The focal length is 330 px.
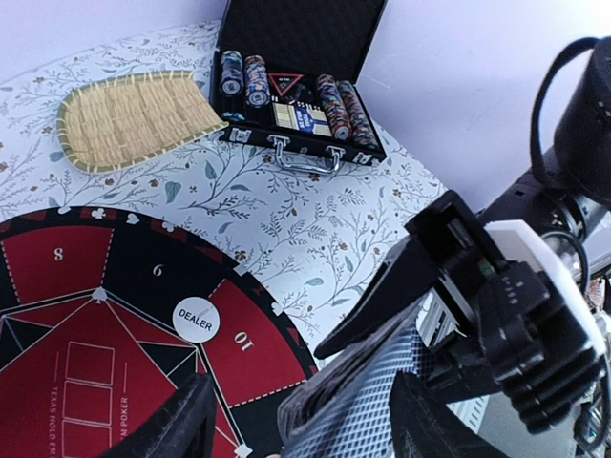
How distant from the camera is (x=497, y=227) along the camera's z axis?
0.12 metres

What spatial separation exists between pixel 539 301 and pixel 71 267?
1.168 feet

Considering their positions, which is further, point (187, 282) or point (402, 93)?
point (402, 93)

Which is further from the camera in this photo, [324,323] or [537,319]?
[324,323]

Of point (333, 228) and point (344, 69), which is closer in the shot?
point (333, 228)

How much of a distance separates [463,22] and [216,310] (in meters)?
0.63

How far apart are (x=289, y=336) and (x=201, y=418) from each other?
0.862ft

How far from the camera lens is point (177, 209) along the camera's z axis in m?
0.36

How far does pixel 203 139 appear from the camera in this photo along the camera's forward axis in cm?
42.9

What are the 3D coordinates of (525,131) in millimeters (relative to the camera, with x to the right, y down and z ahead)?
(434, -183, 515)

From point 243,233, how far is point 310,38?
0.41m

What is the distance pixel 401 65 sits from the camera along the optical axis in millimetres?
601

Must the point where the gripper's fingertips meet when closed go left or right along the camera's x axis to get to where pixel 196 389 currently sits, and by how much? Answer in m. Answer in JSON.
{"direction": "left", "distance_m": 0.030}

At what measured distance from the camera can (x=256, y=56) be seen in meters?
0.52

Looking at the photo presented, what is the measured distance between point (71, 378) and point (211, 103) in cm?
38.7

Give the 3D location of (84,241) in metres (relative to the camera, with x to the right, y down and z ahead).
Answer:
(-0.228, 0.018, 0.287)

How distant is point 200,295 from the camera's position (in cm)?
31.6

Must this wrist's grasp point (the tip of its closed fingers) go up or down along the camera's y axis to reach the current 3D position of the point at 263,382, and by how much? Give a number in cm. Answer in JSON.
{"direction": "down", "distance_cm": 10.4}

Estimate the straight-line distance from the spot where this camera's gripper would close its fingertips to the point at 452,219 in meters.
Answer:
0.10

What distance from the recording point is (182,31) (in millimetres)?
556

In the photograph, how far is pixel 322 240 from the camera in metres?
0.42

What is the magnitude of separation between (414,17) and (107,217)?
628mm

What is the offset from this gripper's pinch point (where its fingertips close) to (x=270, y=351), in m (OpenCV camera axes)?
(-0.033, 0.078, 0.223)

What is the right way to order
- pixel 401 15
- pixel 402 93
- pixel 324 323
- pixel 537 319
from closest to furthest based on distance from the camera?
pixel 537 319 → pixel 324 323 → pixel 401 15 → pixel 402 93

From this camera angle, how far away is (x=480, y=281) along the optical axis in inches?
4.94

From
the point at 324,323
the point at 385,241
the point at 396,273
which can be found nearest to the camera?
the point at 396,273

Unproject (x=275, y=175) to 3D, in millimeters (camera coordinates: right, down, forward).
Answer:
(-38, -70, 451)
